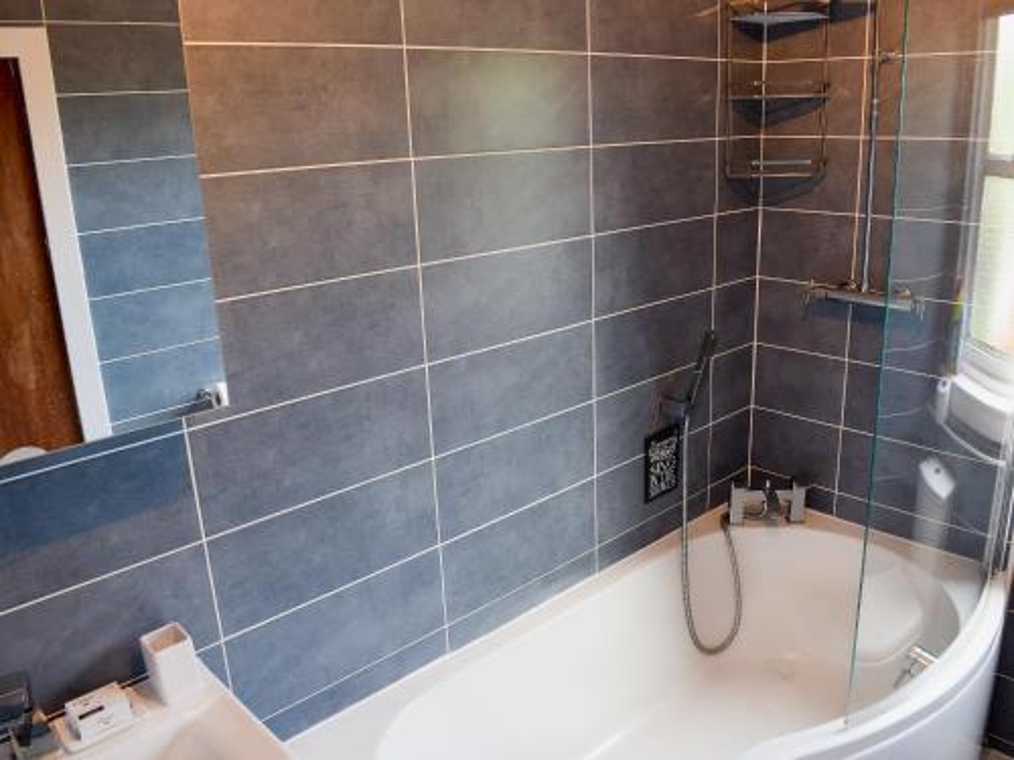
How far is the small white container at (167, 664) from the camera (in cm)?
151.2
